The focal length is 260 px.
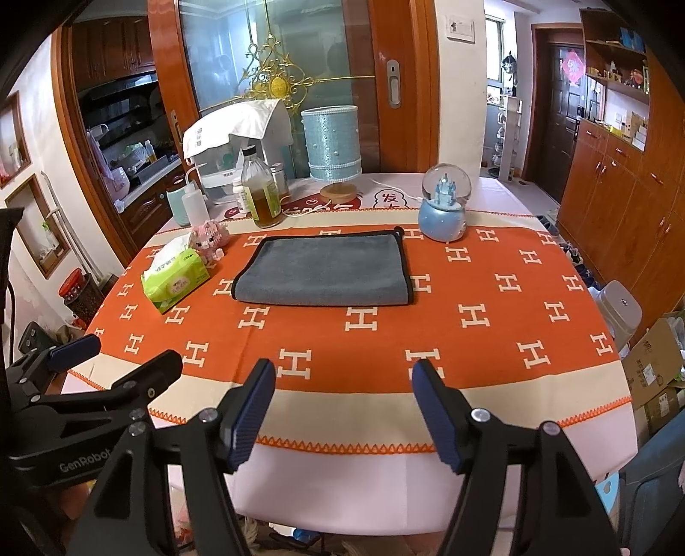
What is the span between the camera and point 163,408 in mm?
297

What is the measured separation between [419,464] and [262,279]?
14.38 inches

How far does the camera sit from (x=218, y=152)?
2.174 feet

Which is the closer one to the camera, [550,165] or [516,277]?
[516,277]

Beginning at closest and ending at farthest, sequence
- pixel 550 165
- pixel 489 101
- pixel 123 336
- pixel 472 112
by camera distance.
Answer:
pixel 123 336 → pixel 472 112 → pixel 550 165 → pixel 489 101

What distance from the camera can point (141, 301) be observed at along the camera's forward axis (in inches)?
18.38

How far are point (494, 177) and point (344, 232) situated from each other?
289.4 centimetres

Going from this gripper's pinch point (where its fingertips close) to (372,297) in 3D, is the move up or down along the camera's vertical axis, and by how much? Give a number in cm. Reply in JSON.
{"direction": "up", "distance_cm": 3.2}

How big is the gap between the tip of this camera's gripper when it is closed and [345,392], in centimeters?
19.9

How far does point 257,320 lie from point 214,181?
53.4 cm

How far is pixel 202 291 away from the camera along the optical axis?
46.4 cm

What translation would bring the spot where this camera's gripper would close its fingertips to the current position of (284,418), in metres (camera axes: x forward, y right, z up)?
(0.161, -0.073, -0.116)

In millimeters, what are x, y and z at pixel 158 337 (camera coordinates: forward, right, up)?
(392, -343, -80)

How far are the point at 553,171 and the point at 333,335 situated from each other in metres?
3.228

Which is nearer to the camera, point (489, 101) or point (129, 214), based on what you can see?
point (129, 214)

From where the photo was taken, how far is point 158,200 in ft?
4.581

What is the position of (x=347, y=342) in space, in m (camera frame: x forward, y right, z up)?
(0.360, 0.005, -0.067)

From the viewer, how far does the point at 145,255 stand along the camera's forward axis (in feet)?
1.981

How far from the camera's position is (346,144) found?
534 millimetres

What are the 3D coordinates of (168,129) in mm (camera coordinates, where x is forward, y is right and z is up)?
(1583, -1544, 1459)

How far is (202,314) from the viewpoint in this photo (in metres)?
0.422

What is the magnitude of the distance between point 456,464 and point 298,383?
28.2 cm

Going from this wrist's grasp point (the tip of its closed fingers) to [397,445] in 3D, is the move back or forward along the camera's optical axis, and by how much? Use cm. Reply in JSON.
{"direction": "forward", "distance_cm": 12.6}

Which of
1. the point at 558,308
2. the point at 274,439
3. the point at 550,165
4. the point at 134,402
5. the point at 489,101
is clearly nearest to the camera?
the point at 134,402

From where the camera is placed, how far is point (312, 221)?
59.5cm

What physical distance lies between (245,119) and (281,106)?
139 mm

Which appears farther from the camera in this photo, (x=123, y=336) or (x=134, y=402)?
(x=123, y=336)
